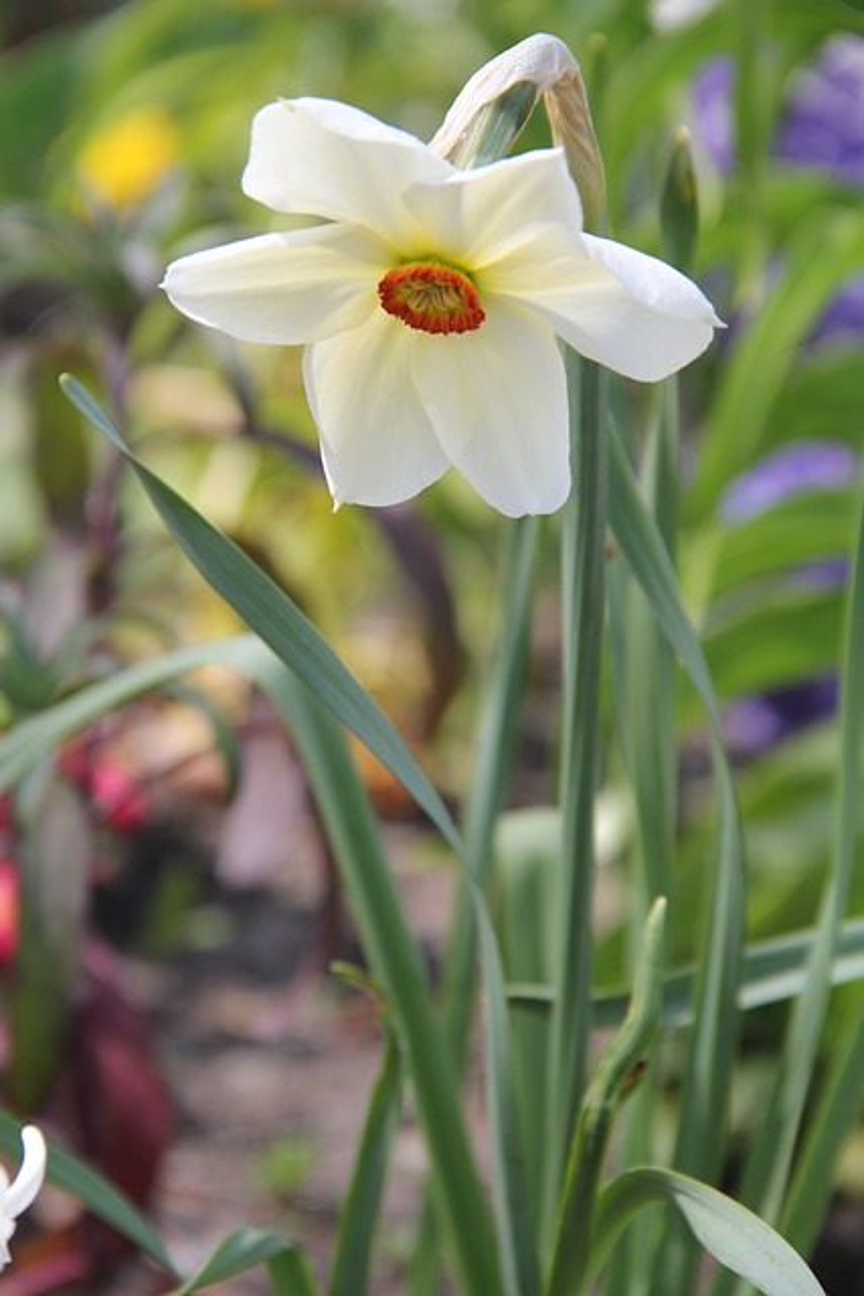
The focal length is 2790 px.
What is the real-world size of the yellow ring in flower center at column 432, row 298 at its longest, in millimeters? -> 14 mm.
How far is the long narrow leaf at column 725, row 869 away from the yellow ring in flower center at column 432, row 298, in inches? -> 4.3 in.
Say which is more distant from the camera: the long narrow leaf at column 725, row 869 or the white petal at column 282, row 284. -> The long narrow leaf.
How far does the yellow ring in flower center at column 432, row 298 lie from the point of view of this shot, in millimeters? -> 352 mm.
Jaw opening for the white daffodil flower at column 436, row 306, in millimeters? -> 62 mm.
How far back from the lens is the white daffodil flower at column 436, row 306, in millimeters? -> 352 mm.
